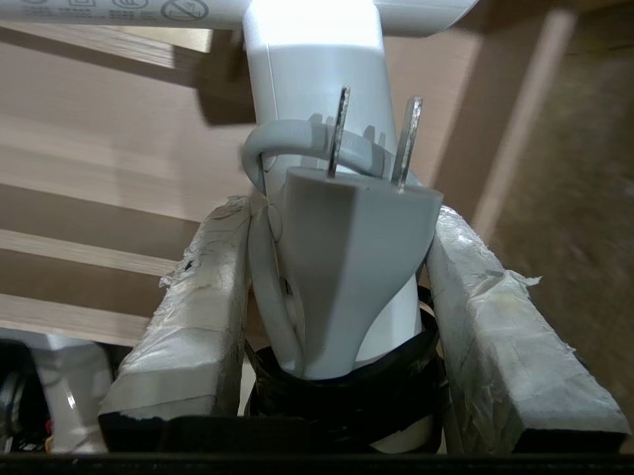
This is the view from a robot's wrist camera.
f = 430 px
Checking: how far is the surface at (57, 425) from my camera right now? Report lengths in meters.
0.571 m.
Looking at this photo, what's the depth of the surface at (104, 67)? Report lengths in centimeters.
42.9 cm.
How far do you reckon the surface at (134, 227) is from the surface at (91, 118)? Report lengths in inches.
5.0 in.
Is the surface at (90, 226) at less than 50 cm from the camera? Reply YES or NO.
YES.
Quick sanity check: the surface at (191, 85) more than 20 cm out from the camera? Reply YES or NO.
YES.
